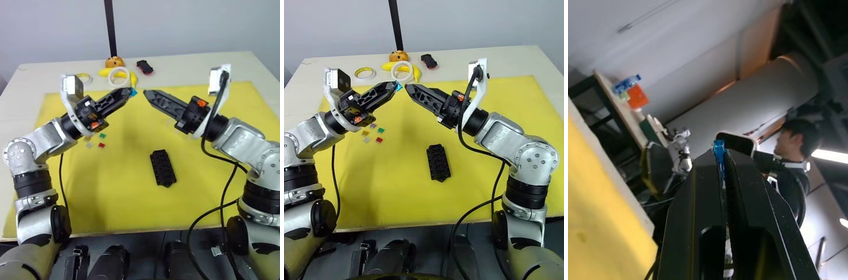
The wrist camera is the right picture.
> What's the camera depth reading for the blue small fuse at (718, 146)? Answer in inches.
~4.0 inches
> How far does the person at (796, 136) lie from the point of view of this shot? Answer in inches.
~41.6 inches
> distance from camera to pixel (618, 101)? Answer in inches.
~49.7 inches
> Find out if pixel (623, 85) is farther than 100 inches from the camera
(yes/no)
no
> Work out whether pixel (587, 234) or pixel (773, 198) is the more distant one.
pixel (587, 234)
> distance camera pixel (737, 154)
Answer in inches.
~3.5 inches
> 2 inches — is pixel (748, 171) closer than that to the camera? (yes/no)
no
